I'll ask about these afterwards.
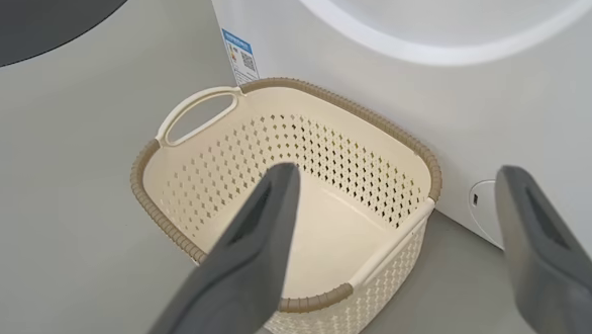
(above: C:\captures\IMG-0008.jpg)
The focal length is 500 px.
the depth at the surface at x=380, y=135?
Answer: about 53.3 centimetres
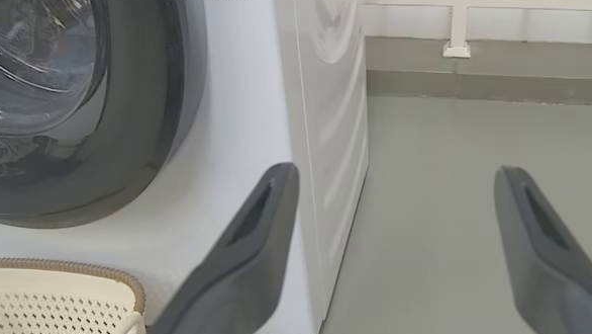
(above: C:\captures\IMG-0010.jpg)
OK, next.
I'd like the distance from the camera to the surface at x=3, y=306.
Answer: about 69.4 centimetres
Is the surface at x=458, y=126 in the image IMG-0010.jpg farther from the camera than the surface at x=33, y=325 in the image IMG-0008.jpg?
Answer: yes
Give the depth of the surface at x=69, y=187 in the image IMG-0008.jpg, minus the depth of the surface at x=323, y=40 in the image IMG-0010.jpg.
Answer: 16.6 centimetres
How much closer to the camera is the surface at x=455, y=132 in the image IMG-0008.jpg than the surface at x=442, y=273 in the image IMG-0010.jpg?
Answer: 27.5 centimetres
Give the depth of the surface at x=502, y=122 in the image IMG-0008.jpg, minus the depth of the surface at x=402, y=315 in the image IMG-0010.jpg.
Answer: -27.5 centimetres
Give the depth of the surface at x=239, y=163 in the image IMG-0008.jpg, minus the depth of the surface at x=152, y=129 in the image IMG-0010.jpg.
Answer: 18.6 centimetres
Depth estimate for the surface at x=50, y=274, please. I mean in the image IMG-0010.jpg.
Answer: about 65.9 centimetres
